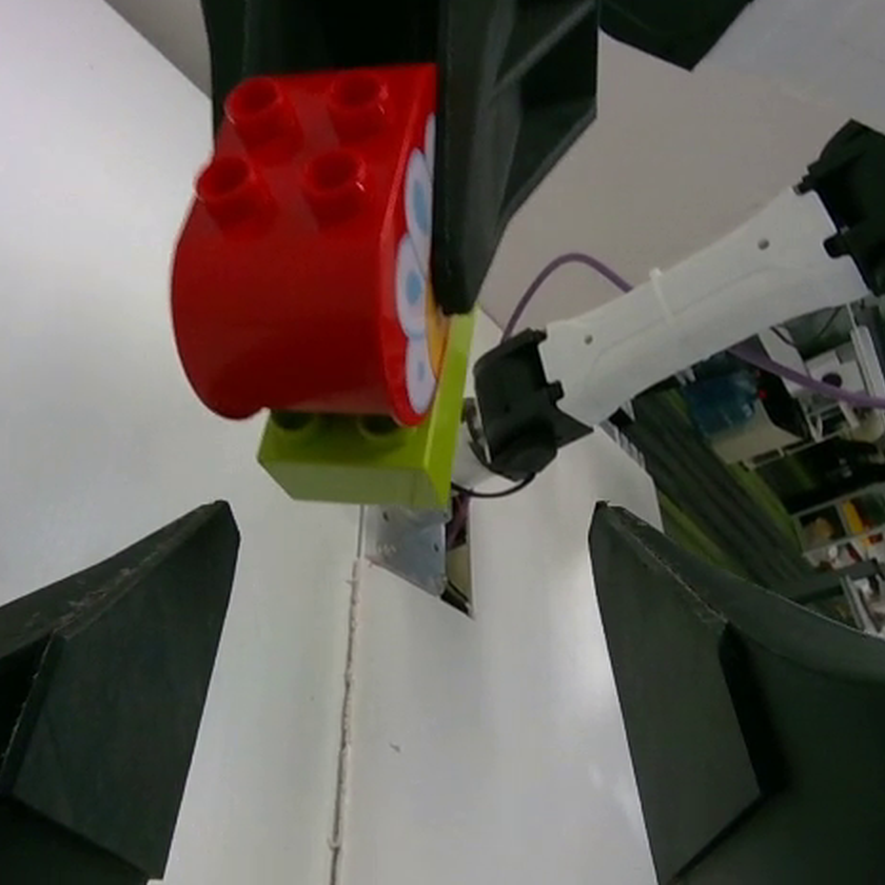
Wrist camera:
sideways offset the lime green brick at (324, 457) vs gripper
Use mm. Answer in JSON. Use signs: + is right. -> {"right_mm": -14}
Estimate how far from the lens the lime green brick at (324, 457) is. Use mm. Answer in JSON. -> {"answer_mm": 128}
